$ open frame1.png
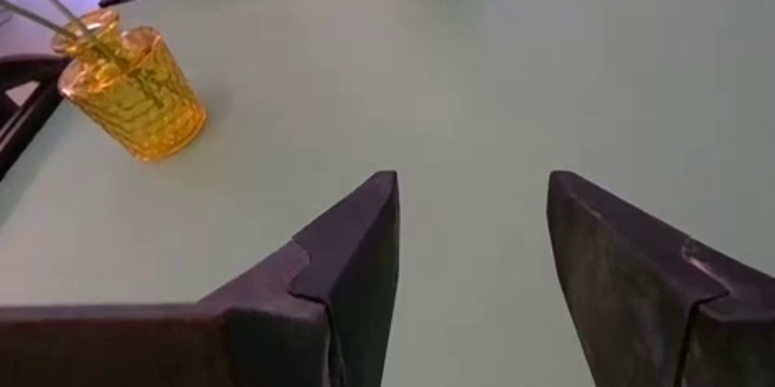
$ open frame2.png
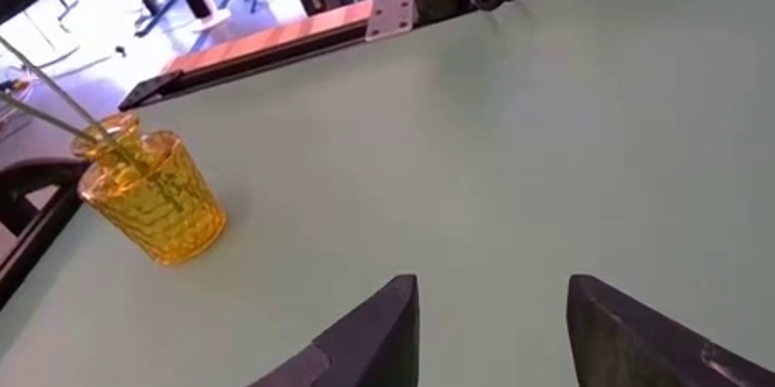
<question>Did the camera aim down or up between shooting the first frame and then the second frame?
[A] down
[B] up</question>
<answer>B</answer>
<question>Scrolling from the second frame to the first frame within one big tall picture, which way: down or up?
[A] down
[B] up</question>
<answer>A</answer>
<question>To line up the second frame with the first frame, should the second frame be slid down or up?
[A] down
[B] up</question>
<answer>B</answer>
